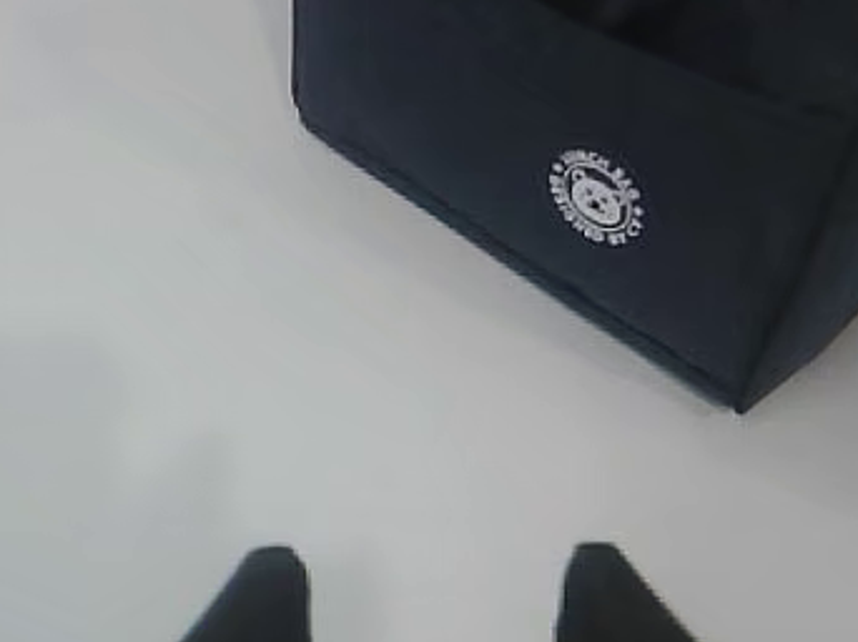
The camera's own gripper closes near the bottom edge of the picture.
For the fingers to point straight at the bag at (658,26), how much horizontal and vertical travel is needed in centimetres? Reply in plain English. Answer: Slide 6.2 centimeters to the right and 2.5 centimeters up.
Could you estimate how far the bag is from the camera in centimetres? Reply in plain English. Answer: Its depth is about 32.8 centimeters.
